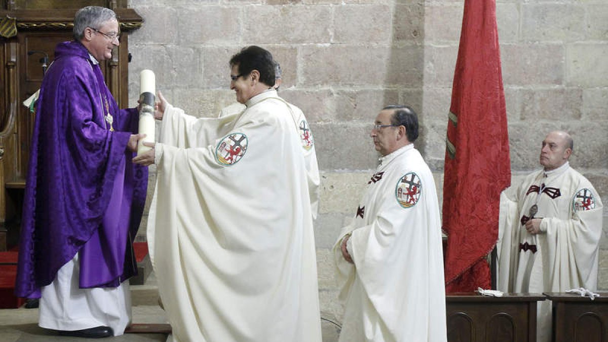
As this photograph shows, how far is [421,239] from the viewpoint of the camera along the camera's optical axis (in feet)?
13.8

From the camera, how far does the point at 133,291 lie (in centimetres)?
594

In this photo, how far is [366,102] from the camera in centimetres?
701

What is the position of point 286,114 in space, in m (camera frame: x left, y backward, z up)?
(0.10, -4.25, 0.32)

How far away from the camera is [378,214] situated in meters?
4.17

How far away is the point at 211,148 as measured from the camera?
417 centimetres

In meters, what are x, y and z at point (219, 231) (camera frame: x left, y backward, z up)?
(0.47, -4.17, -0.34)

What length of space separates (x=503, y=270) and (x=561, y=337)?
45.2 inches

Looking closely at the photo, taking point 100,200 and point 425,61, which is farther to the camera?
point 425,61

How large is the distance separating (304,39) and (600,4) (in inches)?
109

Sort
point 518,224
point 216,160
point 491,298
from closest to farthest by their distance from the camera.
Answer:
point 216,160
point 491,298
point 518,224

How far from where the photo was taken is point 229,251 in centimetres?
415

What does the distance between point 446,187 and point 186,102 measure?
8.28ft

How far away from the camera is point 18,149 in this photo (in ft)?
22.6

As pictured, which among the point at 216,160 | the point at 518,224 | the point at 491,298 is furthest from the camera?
the point at 518,224

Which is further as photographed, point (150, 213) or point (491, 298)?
point (491, 298)

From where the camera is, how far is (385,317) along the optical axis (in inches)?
162

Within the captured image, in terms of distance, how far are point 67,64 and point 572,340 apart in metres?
3.78

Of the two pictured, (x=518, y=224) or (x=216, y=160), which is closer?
(x=216, y=160)

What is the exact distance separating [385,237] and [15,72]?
14.2 ft

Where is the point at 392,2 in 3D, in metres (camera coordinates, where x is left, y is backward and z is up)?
(-0.83, -6.95, 1.57)

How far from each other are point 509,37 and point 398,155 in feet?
10.6

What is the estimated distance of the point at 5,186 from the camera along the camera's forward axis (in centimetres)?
645
